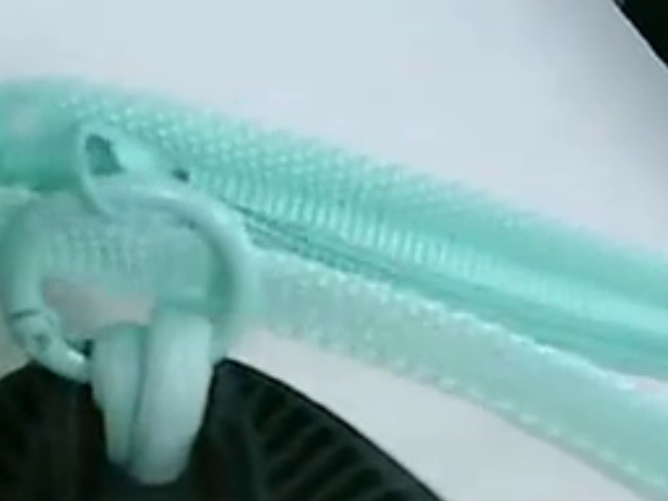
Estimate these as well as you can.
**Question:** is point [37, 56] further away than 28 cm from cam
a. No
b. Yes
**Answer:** b

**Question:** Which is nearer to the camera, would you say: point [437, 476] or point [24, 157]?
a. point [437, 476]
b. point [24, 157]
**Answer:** b

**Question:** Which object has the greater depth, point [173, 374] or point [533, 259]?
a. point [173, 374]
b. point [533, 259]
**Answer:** b

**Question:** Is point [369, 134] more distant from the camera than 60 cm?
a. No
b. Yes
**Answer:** a

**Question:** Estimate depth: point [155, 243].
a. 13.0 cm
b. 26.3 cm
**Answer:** a

